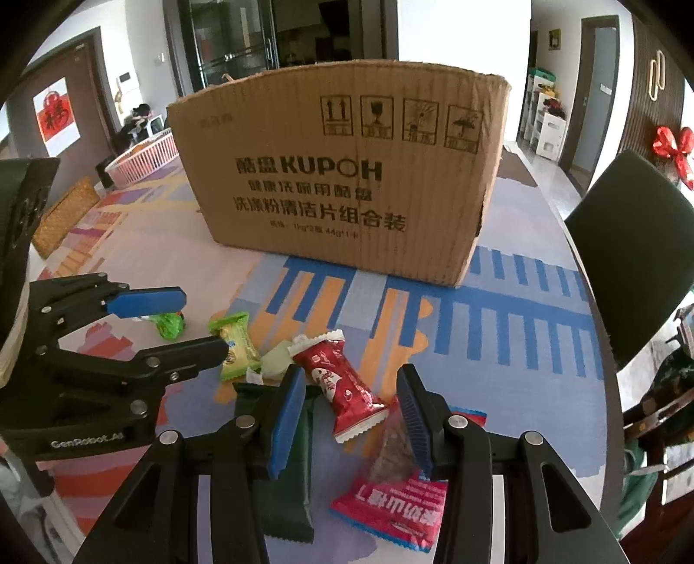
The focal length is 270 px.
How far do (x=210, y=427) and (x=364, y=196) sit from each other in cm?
17.3

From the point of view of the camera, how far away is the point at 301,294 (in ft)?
0.659

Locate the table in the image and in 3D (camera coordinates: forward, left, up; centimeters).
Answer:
(520, 347), at (16.0, -12.0, -3.4)

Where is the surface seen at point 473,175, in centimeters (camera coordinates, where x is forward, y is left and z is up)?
(11.8, -6.3, 6.3)

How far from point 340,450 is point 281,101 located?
19.5 centimetres

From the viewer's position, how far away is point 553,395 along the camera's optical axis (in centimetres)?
13.4

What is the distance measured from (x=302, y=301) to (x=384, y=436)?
11.4 centimetres

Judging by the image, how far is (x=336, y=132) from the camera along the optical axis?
0.124 metres

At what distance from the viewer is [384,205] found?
15.2 centimetres

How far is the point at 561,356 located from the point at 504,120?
16.4 cm

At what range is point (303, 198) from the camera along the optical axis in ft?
0.550

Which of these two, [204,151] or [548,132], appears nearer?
[204,151]

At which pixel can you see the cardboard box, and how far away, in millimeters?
(347, 173), 142 millimeters

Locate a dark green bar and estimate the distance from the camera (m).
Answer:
[290,485], 0.110 m

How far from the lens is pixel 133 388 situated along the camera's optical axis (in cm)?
7.7

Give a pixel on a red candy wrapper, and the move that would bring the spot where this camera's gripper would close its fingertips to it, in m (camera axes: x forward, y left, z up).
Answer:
(342, 385), offset (0.004, 0.006, -0.008)

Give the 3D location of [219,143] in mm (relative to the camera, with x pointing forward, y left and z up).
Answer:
(146, 91, 107)

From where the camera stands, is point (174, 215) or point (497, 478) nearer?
point (497, 478)

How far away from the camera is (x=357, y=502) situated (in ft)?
0.332

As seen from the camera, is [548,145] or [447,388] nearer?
[447,388]

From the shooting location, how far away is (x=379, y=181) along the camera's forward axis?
0.140 meters
